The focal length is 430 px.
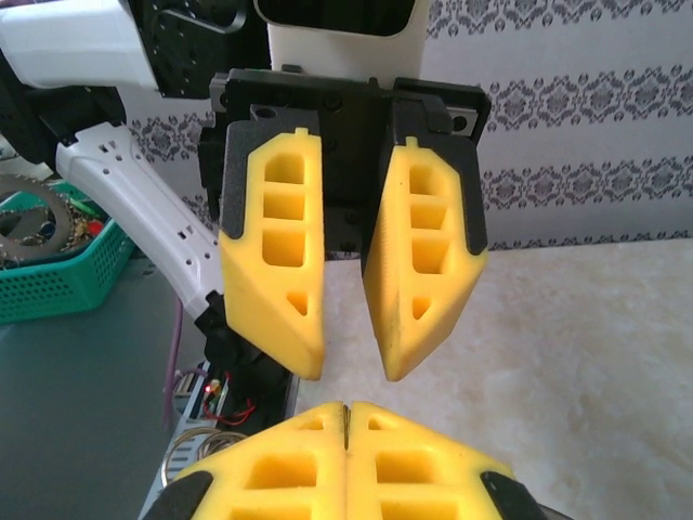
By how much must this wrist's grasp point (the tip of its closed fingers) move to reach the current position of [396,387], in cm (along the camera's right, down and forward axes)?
(5.5, 10.2, 38.3)

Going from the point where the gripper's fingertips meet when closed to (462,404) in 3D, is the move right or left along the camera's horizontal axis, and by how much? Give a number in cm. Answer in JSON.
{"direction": "right", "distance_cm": 12.2}

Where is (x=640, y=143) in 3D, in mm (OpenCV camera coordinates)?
(441, -182, 633)

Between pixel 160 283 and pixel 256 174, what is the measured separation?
65.0 centimetres

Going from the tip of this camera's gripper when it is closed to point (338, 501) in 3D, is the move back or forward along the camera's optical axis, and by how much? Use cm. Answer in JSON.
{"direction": "back", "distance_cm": 3.6}

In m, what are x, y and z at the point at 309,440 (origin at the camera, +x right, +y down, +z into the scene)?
(-0.007, 0.030, 0.074)

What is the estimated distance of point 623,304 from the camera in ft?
1.78

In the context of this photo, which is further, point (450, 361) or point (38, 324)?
point (38, 324)

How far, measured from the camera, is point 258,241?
10.3cm

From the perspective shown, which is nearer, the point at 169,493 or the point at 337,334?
the point at 169,493

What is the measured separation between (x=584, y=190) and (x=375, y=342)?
43.3 cm

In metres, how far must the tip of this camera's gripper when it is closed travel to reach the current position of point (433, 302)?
0.04

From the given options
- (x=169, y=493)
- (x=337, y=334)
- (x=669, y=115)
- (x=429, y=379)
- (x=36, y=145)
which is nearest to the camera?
(x=169, y=493)

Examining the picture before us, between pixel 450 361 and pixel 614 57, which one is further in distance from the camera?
pixel 614 57

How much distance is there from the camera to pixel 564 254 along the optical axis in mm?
643

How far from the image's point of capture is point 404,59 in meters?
0.14

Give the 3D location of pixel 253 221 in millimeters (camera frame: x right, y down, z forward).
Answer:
(-23, -11, 105)

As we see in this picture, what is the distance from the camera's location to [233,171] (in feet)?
0.36

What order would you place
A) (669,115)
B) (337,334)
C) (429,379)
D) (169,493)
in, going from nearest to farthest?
(169,493), (429,379), (337,334), (669,115)

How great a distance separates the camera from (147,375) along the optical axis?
20.89 inches

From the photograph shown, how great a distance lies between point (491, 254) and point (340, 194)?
0.55m

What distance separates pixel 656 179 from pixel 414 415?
1.819 feet

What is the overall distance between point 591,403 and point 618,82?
0.44 m

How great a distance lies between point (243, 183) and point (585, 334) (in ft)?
1.70

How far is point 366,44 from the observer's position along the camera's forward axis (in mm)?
134

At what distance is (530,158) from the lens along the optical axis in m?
0.65

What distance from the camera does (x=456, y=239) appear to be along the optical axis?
0.370 feet
